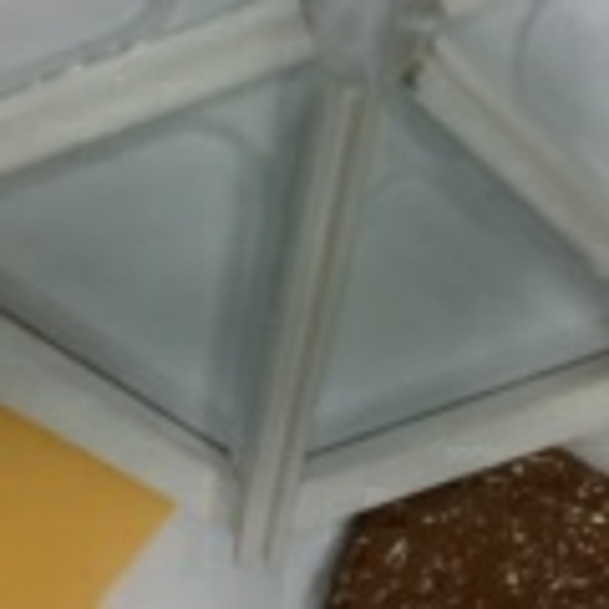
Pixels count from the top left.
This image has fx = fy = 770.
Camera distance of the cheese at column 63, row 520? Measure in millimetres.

146 mm.

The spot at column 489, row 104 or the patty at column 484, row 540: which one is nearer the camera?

The spot at column 489, row 104.

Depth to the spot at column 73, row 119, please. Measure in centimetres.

10.3 cm.

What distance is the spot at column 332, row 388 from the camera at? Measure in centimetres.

14.6 cm.

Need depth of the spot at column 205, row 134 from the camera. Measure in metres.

0.119 m.

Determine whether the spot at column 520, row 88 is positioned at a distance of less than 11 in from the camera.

Yes.

